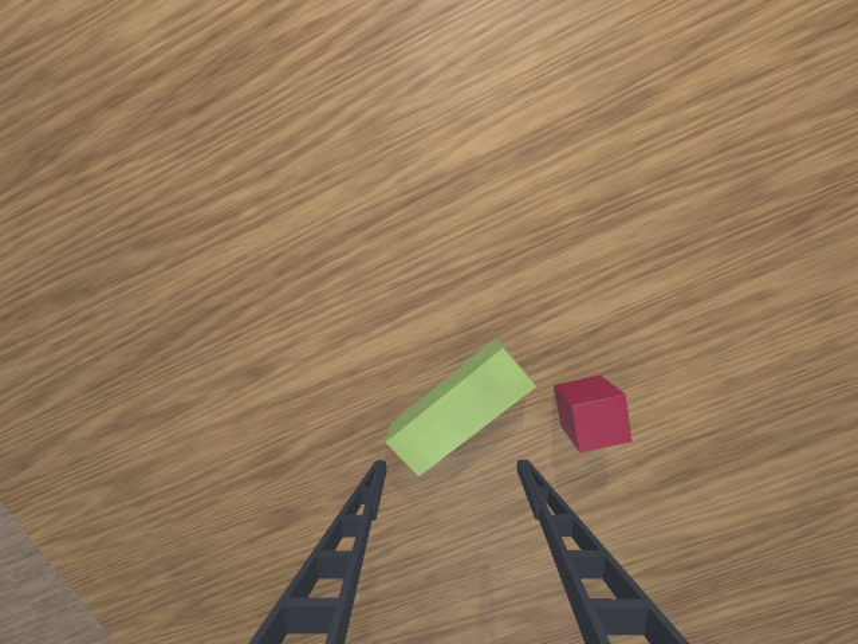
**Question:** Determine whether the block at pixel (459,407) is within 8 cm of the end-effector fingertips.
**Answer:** Yep

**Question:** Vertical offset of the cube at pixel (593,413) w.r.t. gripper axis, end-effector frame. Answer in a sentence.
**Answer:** It's 1.0 cm up.

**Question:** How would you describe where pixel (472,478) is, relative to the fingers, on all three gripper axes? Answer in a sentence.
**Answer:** You'd move 2.1 cm right, 6.1 cm down and 7.1 cm forward.

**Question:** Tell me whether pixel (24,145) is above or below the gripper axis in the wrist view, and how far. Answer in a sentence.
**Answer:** Move 17.4 cm up.

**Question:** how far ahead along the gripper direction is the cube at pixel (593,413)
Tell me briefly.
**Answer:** Still 3.7 cm.

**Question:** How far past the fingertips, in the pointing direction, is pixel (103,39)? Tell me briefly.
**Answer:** Approximately 7.4 cm.

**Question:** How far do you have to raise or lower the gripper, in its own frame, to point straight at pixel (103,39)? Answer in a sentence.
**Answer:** Shift 23.2 cm up to line up.

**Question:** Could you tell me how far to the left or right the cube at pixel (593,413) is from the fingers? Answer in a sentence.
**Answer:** That's 8.9 cm right.

